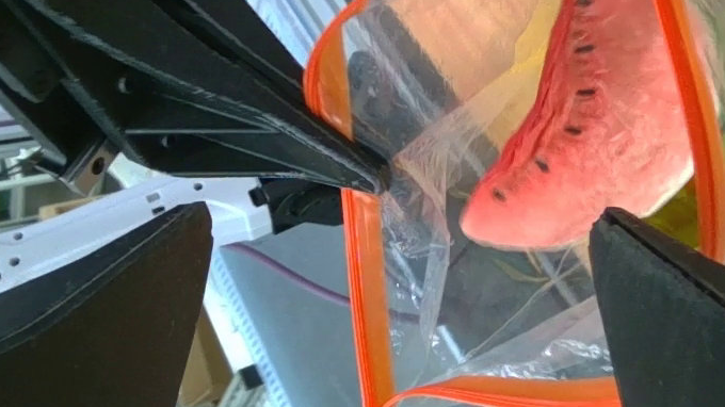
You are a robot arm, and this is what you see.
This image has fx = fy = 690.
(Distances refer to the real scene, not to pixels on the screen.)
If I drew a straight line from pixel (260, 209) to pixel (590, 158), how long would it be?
31.0 centimetres.

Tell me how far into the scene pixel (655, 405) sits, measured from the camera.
11.1 centimetres.

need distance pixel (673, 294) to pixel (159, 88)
16.0 centimetres.

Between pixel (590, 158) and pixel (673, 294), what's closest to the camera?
Pixel (673, 294).

